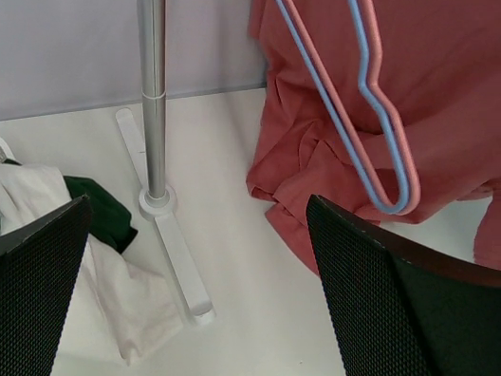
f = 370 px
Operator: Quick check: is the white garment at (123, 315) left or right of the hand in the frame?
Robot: left
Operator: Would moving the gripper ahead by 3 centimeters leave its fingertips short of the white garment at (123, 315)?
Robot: yes
